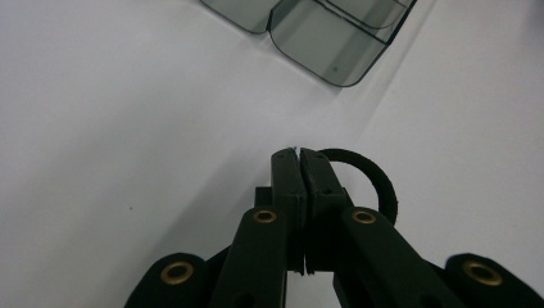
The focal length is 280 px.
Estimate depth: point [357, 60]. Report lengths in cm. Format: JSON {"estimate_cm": 18.3}
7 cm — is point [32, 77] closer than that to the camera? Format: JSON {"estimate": false}
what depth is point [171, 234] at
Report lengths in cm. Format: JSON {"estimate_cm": 12.9}
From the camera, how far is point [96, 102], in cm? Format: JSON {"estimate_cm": 14.4}
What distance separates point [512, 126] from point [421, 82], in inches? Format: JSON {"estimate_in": 2.8}
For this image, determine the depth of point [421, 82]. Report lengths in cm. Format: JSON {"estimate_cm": 18.9}
